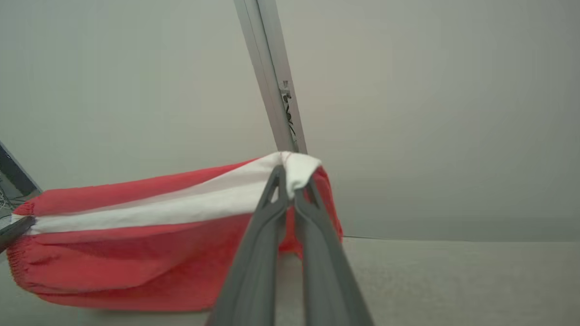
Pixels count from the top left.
Q: How far is the surface at 401,229 from me, looking through this camera? I need it in m. No need to be exact. Format: JSON
A: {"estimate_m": 0.56}
Q: What's the depth of the surface at 233,141 in this frame? I need it in m. No need to be exact. Format: JSON
A: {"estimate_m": 0.53}
Q: How long would a straight line from the surface at 255,155 to the surface at 233,141 be? I need it in m. No need to be exact. Format: JSON
A: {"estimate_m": 0.06}
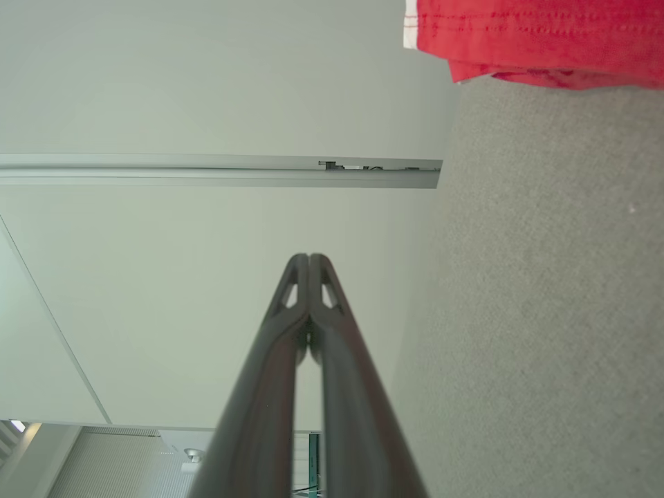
Q: How far is the surface at 25,368 from me, looking through this camera? I need it in m. No need to be exact. Format: JSON
A: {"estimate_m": 1.01}
Q: What's the depth of the surface at 366,308 in this frame? I need it in m. No need to be exact. Format: JSON
A: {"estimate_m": 0.93}
Q: How long would a straight line from the surface at 366,308 to the surface at 45,262 be? I need it in m. No need to be exact. Format: JSON
A: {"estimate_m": 0.83}
